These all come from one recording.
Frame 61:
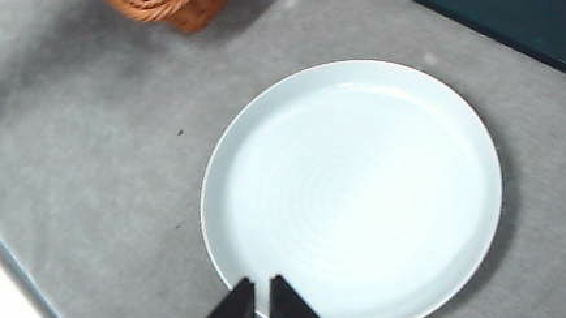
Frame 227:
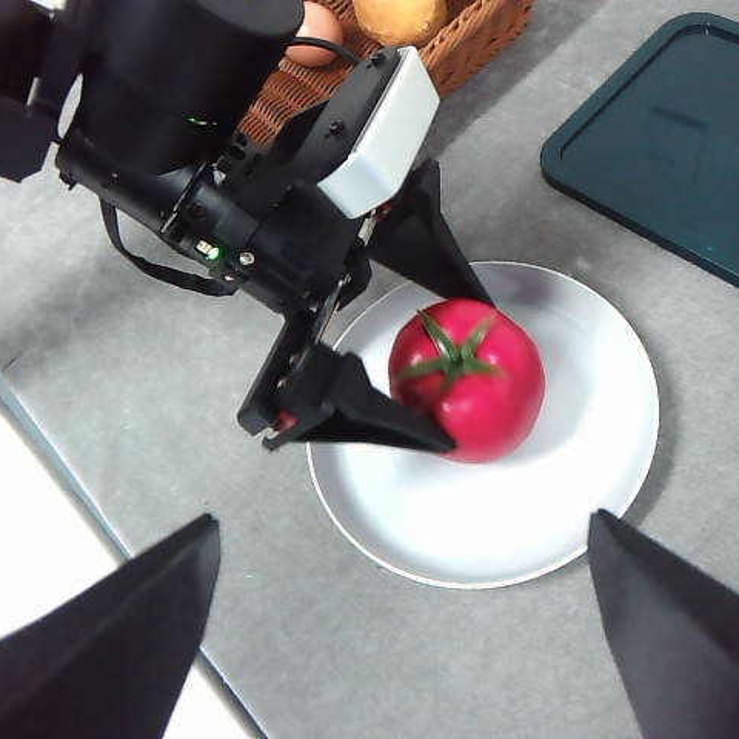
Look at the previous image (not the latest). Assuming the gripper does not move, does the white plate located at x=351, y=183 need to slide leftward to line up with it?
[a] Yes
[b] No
[a]
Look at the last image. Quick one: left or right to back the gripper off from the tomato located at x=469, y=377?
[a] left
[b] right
[a]
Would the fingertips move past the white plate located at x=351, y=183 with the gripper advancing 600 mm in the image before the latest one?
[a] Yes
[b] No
[a]
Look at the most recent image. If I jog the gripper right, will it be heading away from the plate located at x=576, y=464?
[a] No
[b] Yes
[a]
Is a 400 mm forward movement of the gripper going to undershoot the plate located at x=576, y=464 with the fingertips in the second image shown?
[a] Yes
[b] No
[b]
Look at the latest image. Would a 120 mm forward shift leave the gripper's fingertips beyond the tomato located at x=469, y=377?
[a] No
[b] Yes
[a]
